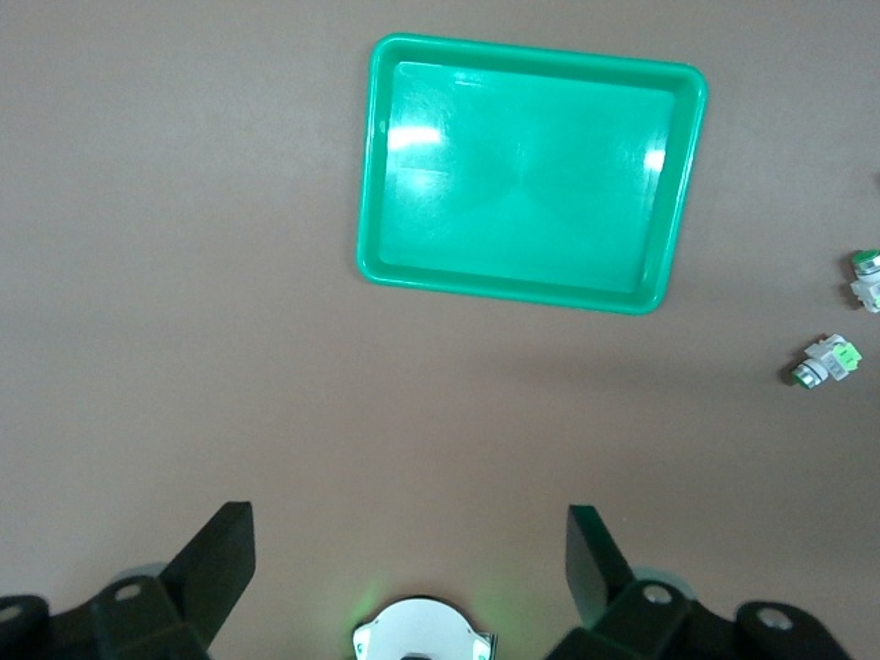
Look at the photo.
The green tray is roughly thirty-four centimetres across.
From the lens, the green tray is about fifty-seven centimetres away.
